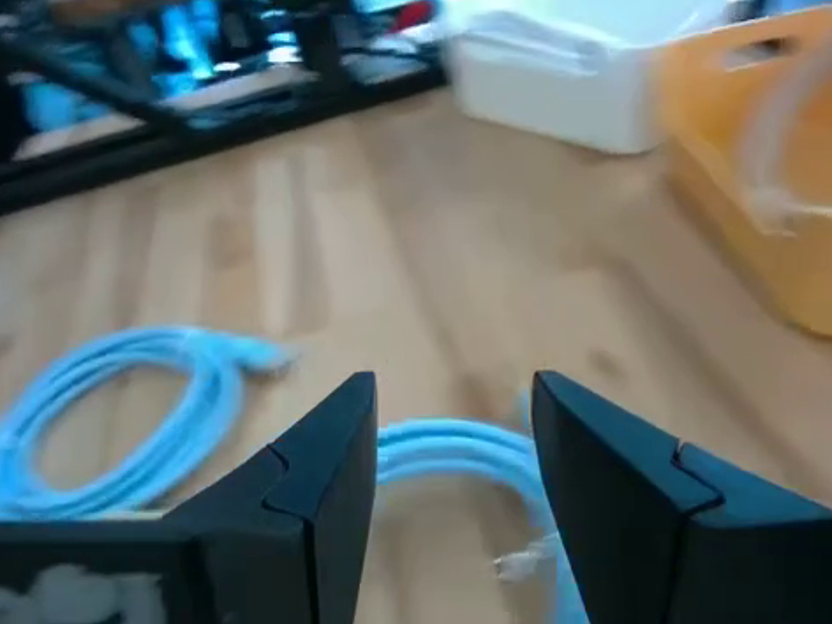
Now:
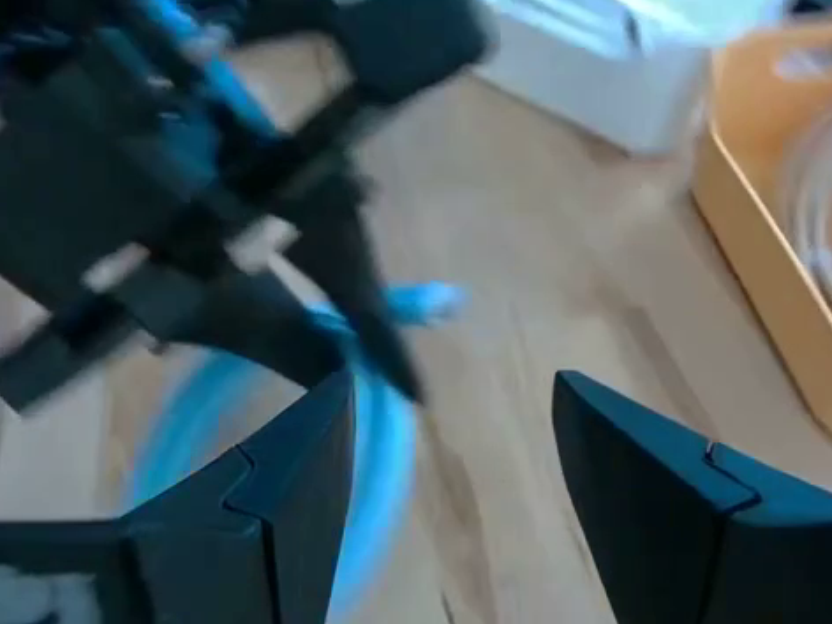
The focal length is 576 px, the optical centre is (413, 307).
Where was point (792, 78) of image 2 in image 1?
[733, 67]
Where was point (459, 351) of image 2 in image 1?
[475, 306]
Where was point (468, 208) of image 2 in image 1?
[481, 209]
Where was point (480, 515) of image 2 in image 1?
[496, 415]
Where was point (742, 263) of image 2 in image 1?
[711, 211]
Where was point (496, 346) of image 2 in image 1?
[506, 299]
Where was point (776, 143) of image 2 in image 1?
[738, 126]
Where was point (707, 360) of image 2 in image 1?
[688, 288]
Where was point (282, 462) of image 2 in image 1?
on the gripper
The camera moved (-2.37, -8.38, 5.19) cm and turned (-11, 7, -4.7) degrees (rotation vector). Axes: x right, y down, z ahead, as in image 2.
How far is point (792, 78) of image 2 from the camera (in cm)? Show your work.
Match in image 1: (733, 67)
Lens distortion: small
Without the rotation = (733, 67) rotated by (11, -7, 4.7) degrees = (696, -28)
Shift in y = -28 - 78 = -106 px
Pixels from centre = -28 - 307 = -335 px
Depth = (focal length * move down - pixels from centre * move ahead) / shift = (576 * (-8.38) - (-335) * 5.19) / (-106) = (-4826.88 - (-1738.65)) / (-106) = -3088.23 / (-106) = 29.1 cm
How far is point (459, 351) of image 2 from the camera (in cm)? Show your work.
Match in image 1: (475, 306)
Lens distortion: small
Without the rotation = (475, 306) rotated by (11, -7, 4.7) degrees = (409, 197)
Shift in y = 197 - 351 = -154 px
Pixels from centre = 197 - 307 = -110 px
Depth = (focal length * move down - pixels from centre * move ahead) / shift = (576 * (-8.38) - (-110) * 5.19) / (-154) = (-4826.88 - (-570.9)) / (-154) = -4255.98 / (-154) = 27.6 cm
